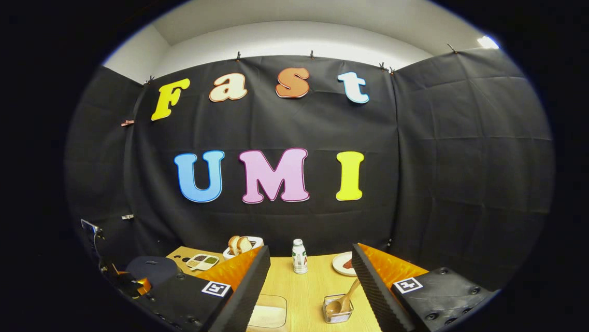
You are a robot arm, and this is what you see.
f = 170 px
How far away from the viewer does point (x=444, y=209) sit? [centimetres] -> Approximately 59.8 centimetres.
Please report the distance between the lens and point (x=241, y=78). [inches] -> Approximately 34.8 inches.
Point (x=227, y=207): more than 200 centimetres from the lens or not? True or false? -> False.
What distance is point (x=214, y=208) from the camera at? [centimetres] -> Approximately 83.3 centimetres.
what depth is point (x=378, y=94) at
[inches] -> Approximately 38.9 inches.
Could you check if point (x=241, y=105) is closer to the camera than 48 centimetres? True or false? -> False.
